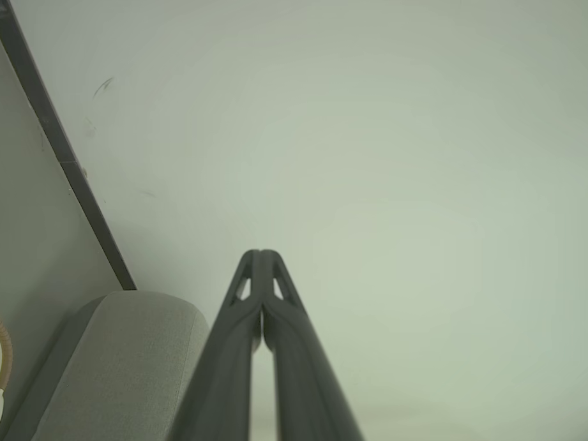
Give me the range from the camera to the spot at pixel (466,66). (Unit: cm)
~71.8 cm
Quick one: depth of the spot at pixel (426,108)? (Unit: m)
~0.757 m
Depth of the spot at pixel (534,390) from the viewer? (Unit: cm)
~133.9 cm
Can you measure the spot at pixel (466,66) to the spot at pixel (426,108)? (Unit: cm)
~11.2 cm
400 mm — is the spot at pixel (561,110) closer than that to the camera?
no
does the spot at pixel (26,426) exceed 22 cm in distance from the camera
yes
